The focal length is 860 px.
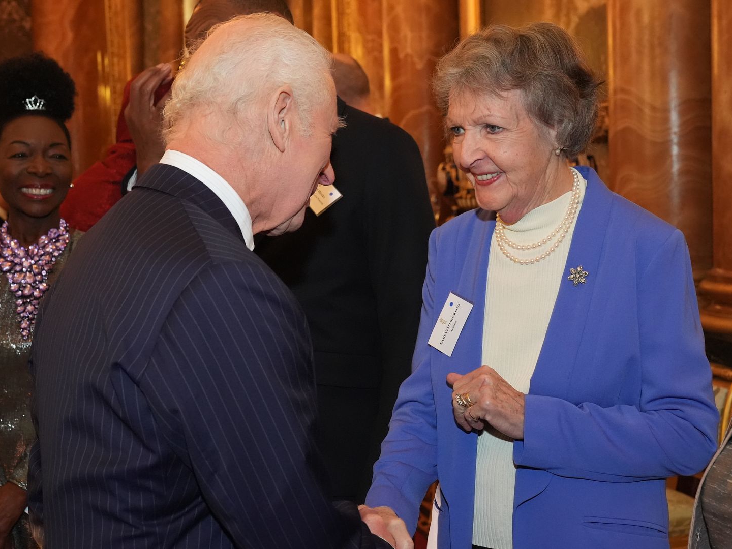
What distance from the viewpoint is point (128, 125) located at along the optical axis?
2610 millimetres

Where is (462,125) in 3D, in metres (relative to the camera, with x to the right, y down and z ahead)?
(0.24, -0.37, 2.16)

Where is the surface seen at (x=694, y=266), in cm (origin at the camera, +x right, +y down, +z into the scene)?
(191, -5, 505)

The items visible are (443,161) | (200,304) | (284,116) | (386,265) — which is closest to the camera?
(200,304)

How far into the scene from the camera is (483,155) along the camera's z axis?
2107mm

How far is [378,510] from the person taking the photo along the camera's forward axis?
1.94 metres

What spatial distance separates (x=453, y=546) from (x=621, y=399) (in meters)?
0.53

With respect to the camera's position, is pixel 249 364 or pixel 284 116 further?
pixel 284 116

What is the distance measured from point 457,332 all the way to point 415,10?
5.90m

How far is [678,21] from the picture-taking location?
4702 mm

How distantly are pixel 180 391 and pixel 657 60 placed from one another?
4208 mm

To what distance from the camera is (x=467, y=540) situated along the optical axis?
204 cm

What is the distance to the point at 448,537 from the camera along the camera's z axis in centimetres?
209

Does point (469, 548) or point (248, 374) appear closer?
point (248, 374)

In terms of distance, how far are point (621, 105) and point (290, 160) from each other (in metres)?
3.76

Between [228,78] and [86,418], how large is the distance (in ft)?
2.06

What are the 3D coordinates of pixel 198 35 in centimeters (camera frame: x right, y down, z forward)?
(-54, -76, 275)

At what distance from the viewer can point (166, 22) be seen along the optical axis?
900 centimetres

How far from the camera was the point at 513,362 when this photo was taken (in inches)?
82.0

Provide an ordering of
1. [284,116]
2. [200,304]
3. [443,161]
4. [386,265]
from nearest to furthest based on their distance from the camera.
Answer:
1. [200,304]
2. [284,116]
3. [386,265]
4. [443,161]

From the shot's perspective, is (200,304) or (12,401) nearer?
(200,304)

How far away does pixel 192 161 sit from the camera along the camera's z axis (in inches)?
59.1

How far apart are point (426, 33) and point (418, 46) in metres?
0.13
